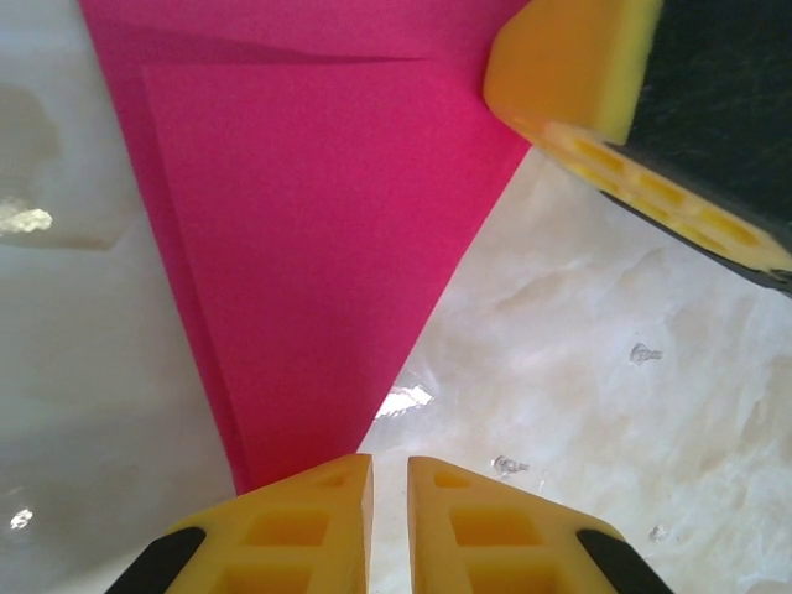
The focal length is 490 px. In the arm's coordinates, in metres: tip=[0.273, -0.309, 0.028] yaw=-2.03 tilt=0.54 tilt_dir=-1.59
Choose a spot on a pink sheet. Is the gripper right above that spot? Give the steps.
Pink sheet: at (323, 191)
Spot straight below the gripper: (360, 445)
Offset right in the picture ≈ -0.006 m
Offset up in the picture ≈ 0.054 m
Picture right, in the arm's axes = (cos(yaw), sin(yaw)) = (cos(-2.03), sin(-2.03)) = (-0.443, -0.896)
Picture up, in the arm's axes = (-sin(yaw), cos(yaw)) = (0.896, -0.443)
Move = offset right × picture right + offset up × picture up = -0.006 × (-0.443, -0.896) + 0.054 × (0.896, -0.443) = (0.051, -0.019) m
Goal = tip + move = (0.273, -0.309) + (0.051, -0.019) = (0.324, -0.328) m
Length of the move = √(0.051² + (-0.019)²) = 0.054 m
Lined up (within 0.02 m)? 0.054 ≥ 0.02, so no
